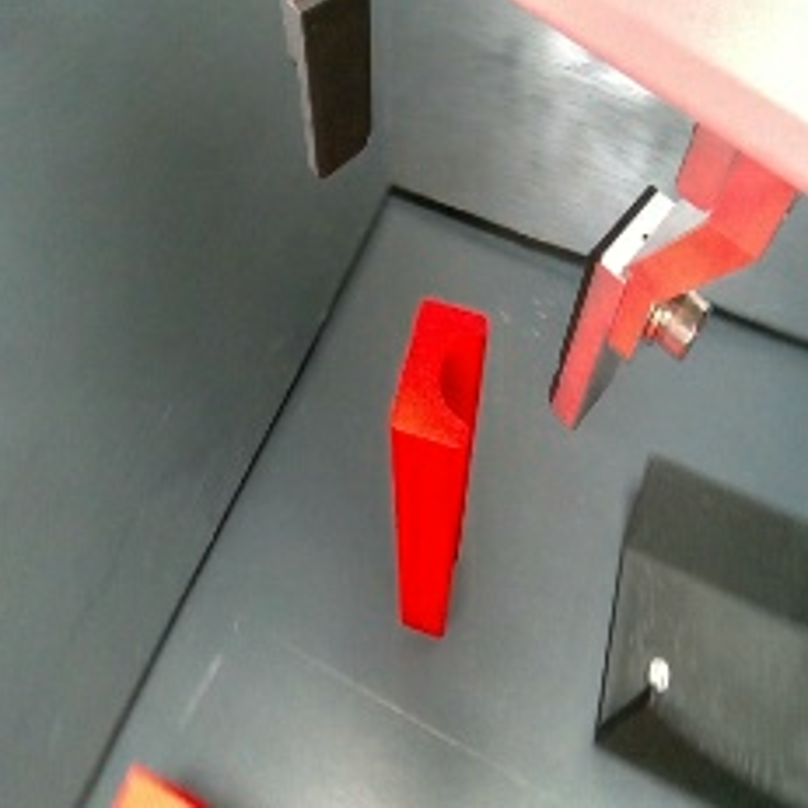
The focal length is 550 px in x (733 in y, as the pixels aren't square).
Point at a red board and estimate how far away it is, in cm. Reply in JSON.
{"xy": [435, 404], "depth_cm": 16.4}
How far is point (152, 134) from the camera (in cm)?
29.2
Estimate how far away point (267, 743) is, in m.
0.258
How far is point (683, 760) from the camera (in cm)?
21.9
